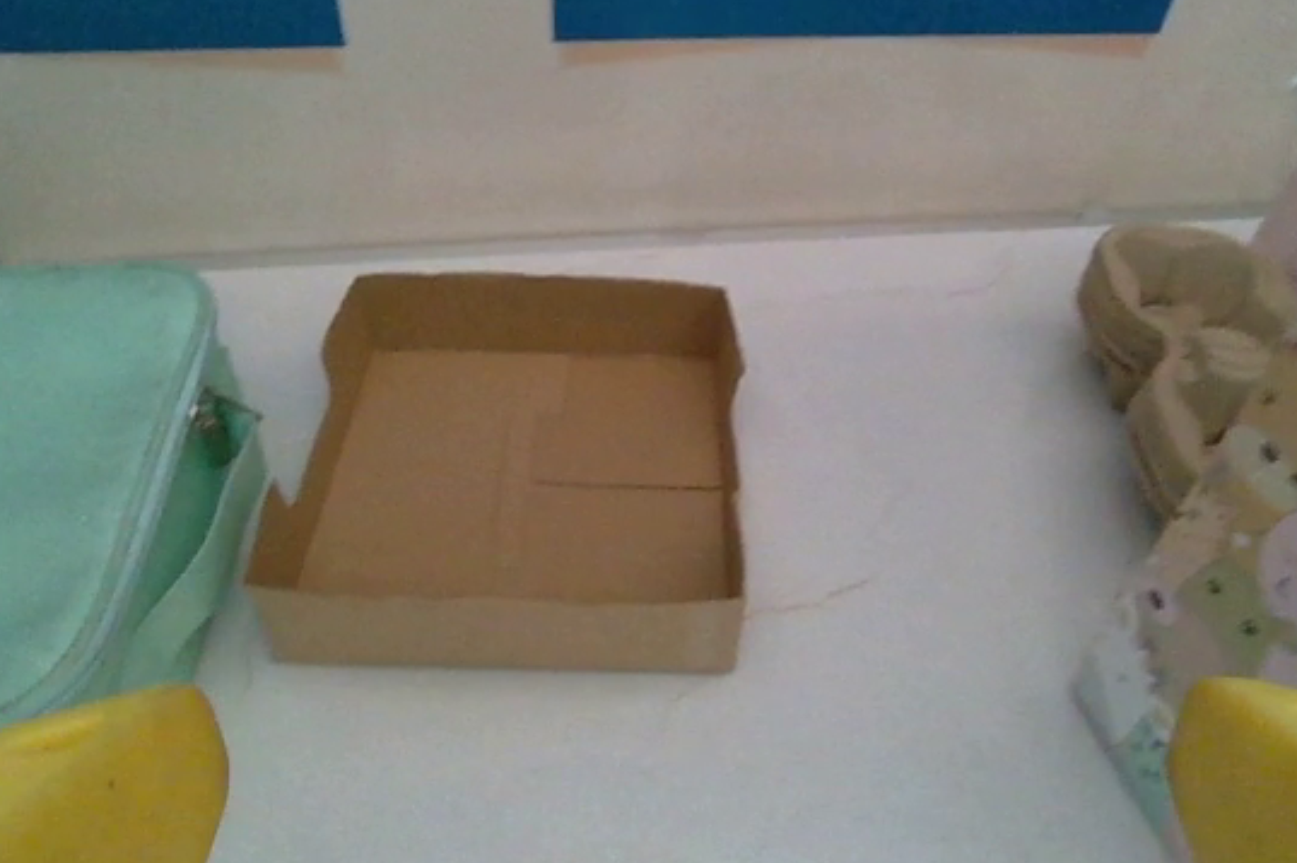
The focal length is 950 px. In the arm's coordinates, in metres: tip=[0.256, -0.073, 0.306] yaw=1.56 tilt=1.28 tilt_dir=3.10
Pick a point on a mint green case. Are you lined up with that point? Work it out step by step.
Mint green case: pixel (27, 480)
Where the gripper would land if it went straight down: below the image
Gap right in the image ≈ -0.247 m
Gap up in the image ≈ 0.203 m
Image right, in the arm's axes = (cos(yaw), sin(yaw)) = (cos(1.56), sin(1.56)) = (0.011, 1.000)
Image up, in the arm's axes = (-sin(yaw), cos(yaw)) = (-1.000, 0.011)
Move = gap right × image right + gap up × image up = -0.247 × (0.011, 1.000) + 0.203 × (-1.000, 0.011) = (-0.206, -0.245) m
New position = tip + move = (0.256, -0.073) + (-0.206, -0.245) = (0.050, -0.318) m
Distance to move = √((-0.206)² + (-0.245)²) = 0.320 m
Lined up (within 0.02 m)? 0.320 ≥ 0.02, so no
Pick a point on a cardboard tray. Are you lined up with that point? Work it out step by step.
Cardboard tray: pixel (507, 480)
Where the gripper would land if it went straight down: below the image
Gap right in the image ≈ -0.072 m
Gap up in the image ≈ 0.283 m
Image right, in the arm's axes = (cos(yaw), sin(yaw)) = (cos(1.56), sin(1.56)) = (0.011, 1.000)
Image up, in the arm's axes = (-sin(yaw), cos(yaw)) = (-1.000, 0.011)
Move = gap right × image right + gap up × image up = -0.072 × (0.011, 1.000) + 0.283 × (-1.000, 0.011) = (-0.284, -0.069) m
New position = tip + move = (0.256, -0.073) + (-0.284, -0.069) = (-0.028, -0.142) m
Distance to move = √((-0.284)² + (-0.069)²) = 0.292 m
Lined up (within 0.02 m)? 0.292 ≥ 0.02, so no
